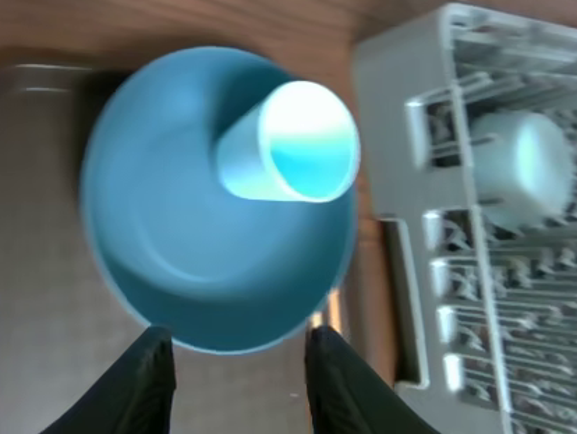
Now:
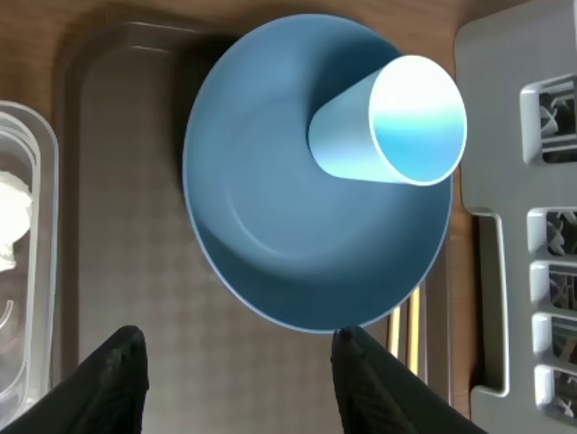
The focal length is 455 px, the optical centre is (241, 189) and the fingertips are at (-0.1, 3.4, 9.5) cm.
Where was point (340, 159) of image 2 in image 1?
[246, 182]
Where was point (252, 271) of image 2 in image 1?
[170, 298]
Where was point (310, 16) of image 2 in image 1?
[200, 48]
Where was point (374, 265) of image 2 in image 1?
[287, 280]
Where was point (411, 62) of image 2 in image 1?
[297, 86]
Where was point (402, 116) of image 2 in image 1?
[294, 138]
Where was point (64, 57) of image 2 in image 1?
out of view
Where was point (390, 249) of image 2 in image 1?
[302, 263]
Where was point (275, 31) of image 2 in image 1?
[168, 65]
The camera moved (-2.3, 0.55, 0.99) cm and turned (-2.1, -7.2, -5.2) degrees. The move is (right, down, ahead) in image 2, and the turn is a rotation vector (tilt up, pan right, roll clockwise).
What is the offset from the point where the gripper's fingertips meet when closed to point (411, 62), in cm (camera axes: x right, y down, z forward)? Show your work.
Same point in image 1: (297, 86)
Lens distortion: small
Corrected for the turn = (297, 86) rotated by (2.1, 7.2, 5.2) degrees = (367, 74)
Disparity in x = 367 - 411 = -44 px
Pixels from centre = 367 - 241 = 126 px
Depth = (focal length * move right - pixels from centre * move ahead) / disparity = (455 * (-2.3) - 126 * 0.99) / (-44) = (-1046.5 - 124.74) / (-44) = -1171.24 / (-44) = 26.6 cm
Right of the camera = (x - centre x) * depth / focal length = (411 - 241) * 26.6 / 455 = 9.9 cm
Down from the camera = (y - centre y) * depth / focal length = (62 - 189) * 26.6 / 455 = -7.4 cm
From the fingertips = (right, down, depth) - fingertips = (9.9, -7.4, 26.6) - (-0.1, 3.4, 9.5) = (10.0, -10.8, 17.1) cm
Between the fingers? no
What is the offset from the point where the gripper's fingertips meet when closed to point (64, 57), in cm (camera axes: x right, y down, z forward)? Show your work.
Same point in image 1: out of view, so can't triangulate
Depth by eye ~ 27.2 cm
Right of the camera = (x - centre x) * depth / focal length = (64 - 241) * 27.2 / 455 = -10.6 cm
Down from the camera = (y - centre y) * depth / focal length = (57 - 189) * 27.2 / 455 = -7.9 cm
From the fingertips = (right, down, depth) - fingertips = (-10.6, -7.9, 27.2) - (-0.1, 3.4, 9.5) = (-10.5, -11.3, 17.7) cm
Between the fingers? no
